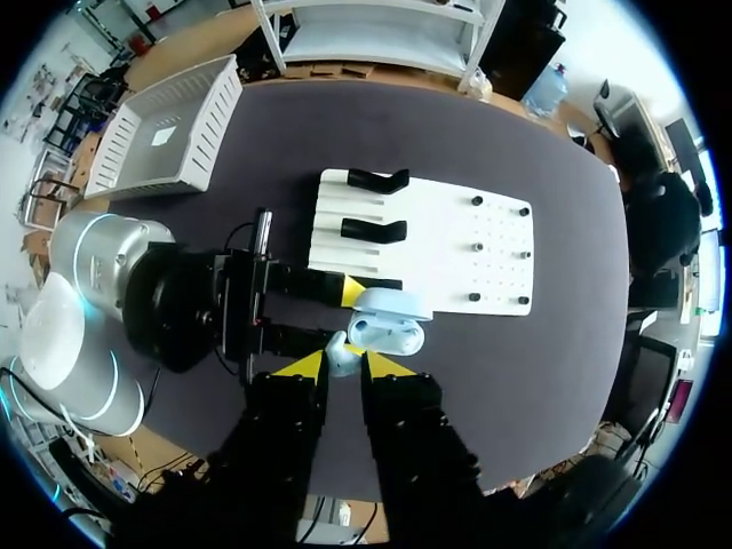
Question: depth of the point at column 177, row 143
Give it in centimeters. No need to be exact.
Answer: 31 cm

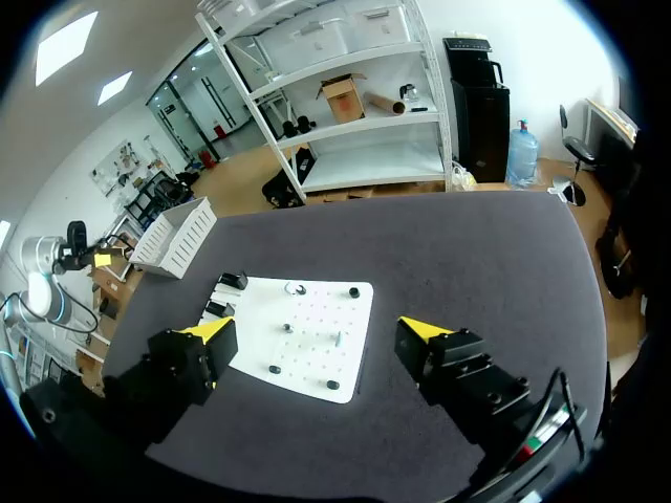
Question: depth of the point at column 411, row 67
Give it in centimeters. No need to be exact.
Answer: 106 cm

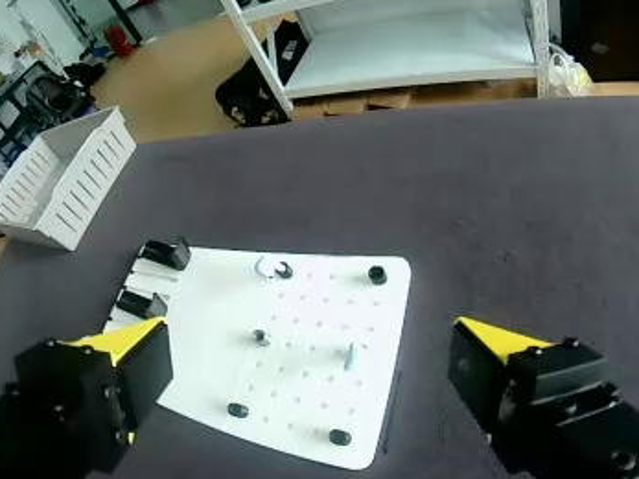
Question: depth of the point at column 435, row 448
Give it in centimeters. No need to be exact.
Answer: 21 cm

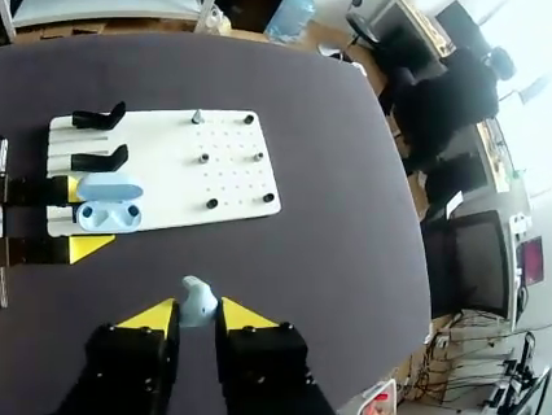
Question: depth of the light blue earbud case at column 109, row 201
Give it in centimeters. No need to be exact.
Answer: 16 cm

